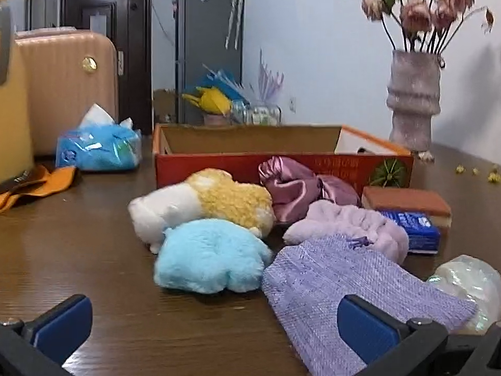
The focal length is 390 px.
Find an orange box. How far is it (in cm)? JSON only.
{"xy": [366, 162], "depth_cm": 44.9}
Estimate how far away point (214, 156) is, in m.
0.421
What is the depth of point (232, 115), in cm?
258.7
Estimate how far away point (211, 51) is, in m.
3.162
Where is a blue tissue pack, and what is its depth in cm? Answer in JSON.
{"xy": [423, 237], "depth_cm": 33.9}
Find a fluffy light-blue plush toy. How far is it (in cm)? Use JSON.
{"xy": [204, 255], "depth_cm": 28.6}
